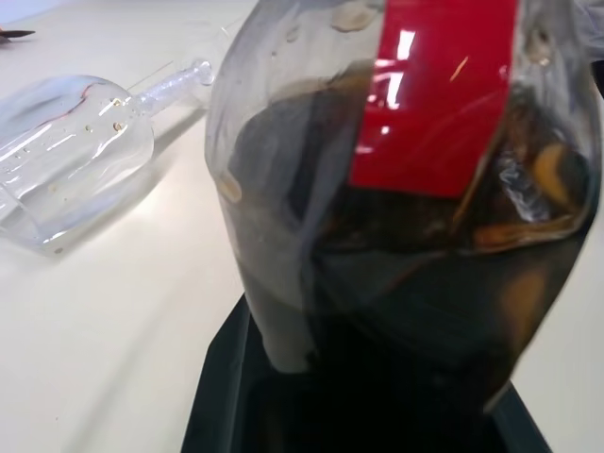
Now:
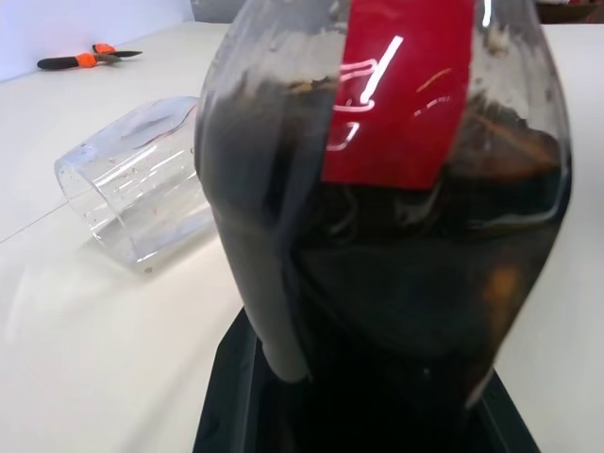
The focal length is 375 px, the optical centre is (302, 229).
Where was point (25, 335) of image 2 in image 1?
out of view
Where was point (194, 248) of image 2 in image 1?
[105, 225]
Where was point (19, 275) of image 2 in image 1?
out of view
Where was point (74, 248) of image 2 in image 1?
out of view
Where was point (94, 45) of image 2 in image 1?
out of view
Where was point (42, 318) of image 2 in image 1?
out of view
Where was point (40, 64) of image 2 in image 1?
out of view
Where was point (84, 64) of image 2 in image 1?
out of view
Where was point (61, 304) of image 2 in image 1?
out of view
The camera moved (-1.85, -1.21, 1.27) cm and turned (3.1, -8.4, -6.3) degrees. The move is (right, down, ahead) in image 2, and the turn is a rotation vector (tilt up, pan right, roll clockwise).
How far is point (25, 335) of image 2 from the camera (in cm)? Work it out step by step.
Match in image 1: out of view, so can't triangulate
Estimated depth ≈ 17.3 cm
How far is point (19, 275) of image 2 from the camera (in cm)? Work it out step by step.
Match in image 1: out of view, so can't triangulate
Estimated depth ≈ 20.8 cm
